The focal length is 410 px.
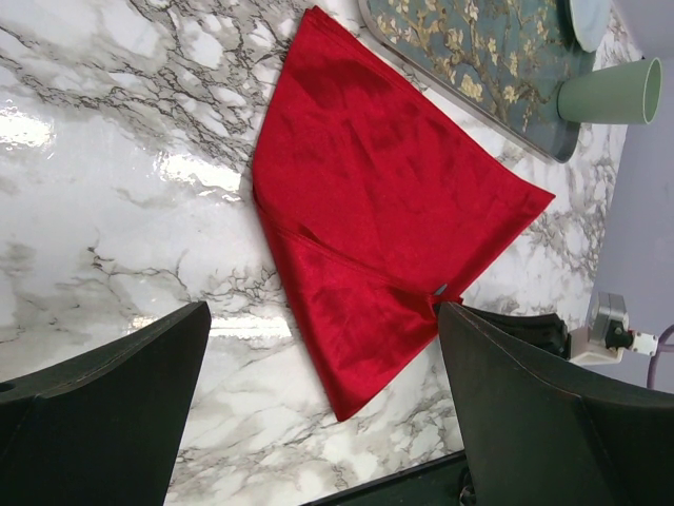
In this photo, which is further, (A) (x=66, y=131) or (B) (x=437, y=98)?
(B) (x=437, y=98)

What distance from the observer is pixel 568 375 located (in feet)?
0.26

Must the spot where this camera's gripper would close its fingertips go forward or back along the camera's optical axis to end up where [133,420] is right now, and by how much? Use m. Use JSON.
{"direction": "back", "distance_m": 0.054}

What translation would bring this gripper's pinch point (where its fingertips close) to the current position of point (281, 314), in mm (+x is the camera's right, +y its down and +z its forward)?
(-41, 28, 189)

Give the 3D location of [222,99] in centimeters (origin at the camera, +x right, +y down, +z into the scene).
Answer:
(-8.0, -10.8, 27.9)

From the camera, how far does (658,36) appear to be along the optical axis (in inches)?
29.21

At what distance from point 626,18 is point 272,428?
0.86 meters

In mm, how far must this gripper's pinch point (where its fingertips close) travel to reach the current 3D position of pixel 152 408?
64

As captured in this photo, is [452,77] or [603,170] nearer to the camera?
[452,77]

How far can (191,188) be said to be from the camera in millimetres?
275

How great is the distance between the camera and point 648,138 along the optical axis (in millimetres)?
797

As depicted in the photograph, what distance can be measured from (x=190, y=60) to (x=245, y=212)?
0.10 m

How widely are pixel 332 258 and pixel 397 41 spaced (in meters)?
0.20

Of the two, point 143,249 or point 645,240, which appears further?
point 645,240

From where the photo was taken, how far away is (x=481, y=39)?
0.44m

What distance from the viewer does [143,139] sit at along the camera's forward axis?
0.25 meters

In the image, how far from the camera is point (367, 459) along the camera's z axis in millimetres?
440

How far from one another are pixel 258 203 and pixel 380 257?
14.4 cm

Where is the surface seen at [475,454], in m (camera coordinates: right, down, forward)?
(0.037, 0.053, 0.111)

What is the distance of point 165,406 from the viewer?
0.11 m

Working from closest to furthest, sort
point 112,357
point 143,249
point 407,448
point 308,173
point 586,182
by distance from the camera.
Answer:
point 112,357 < point 143,249 < point 308,173 < point 407,448 < point 586,182

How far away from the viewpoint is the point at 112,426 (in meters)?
0.09

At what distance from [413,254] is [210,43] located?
10.50 inches

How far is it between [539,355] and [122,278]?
24.5cm

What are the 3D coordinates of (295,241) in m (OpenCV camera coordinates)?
(-0.035, -0.013, 0.325)

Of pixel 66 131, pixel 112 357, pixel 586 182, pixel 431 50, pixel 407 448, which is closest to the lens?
pixel 112 357

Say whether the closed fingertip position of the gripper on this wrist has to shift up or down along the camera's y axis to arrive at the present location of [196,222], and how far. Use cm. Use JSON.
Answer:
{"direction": "up", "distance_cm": 4.3}
